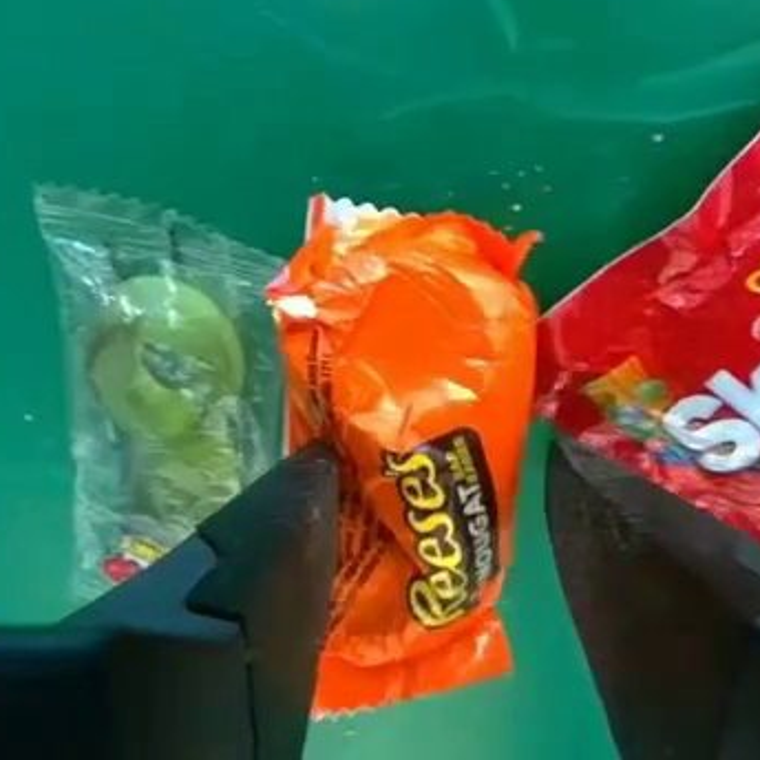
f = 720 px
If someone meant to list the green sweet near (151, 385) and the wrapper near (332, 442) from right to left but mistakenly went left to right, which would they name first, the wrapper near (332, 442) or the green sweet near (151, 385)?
The green sweet
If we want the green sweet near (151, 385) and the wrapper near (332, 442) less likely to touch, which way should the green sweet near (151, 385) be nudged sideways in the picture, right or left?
Left
